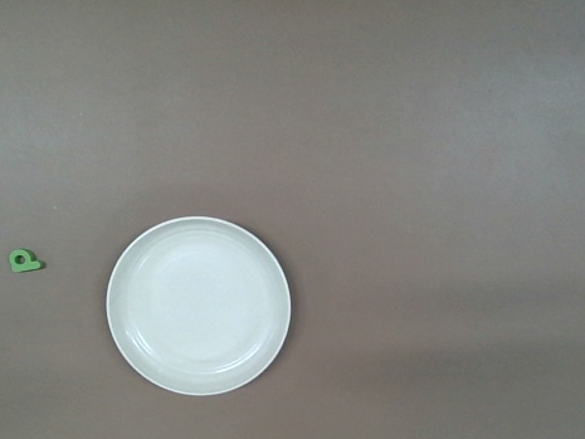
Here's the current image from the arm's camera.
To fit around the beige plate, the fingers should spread 7.9 inches.
